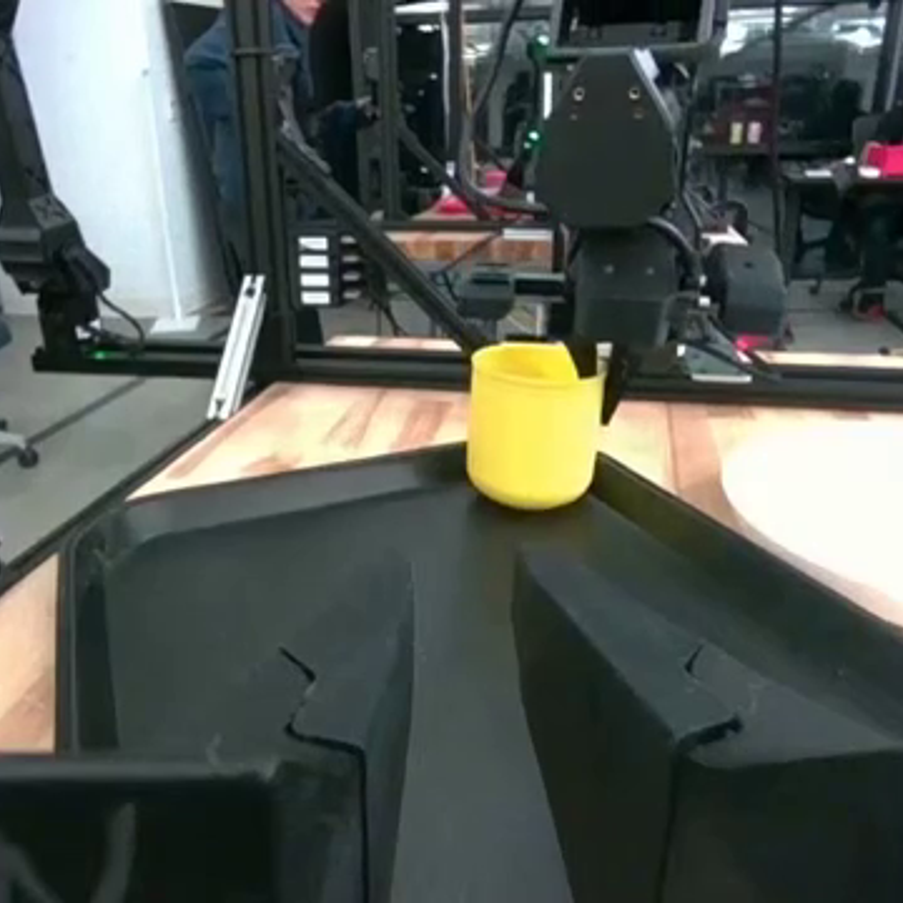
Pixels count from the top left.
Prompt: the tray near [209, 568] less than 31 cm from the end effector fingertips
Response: No

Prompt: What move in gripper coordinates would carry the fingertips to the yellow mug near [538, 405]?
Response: 7.0 cm right, 9.4 cm down and 38.3 cm forward

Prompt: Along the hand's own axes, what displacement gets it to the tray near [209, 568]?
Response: 12.4 cm left, 17.3 cm down and 32.0 cm forward

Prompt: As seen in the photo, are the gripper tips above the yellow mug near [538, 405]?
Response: No

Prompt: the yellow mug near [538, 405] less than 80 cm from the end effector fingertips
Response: Yes

